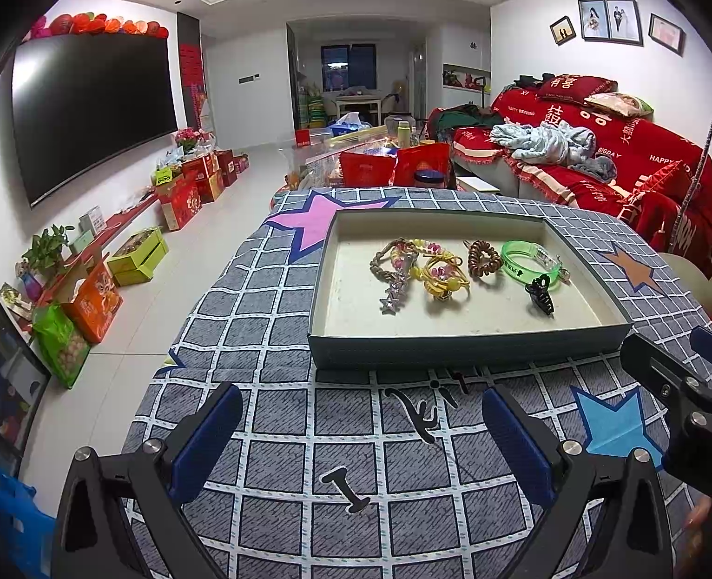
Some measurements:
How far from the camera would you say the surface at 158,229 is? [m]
1.474 meters.
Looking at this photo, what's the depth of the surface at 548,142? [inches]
45.1 inches.
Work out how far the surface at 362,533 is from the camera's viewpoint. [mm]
112 millimeters.
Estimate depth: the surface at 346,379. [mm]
195 millimeters.
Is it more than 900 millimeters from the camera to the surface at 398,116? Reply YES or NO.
YES.
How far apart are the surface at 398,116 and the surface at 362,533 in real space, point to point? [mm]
1483 millimeters.
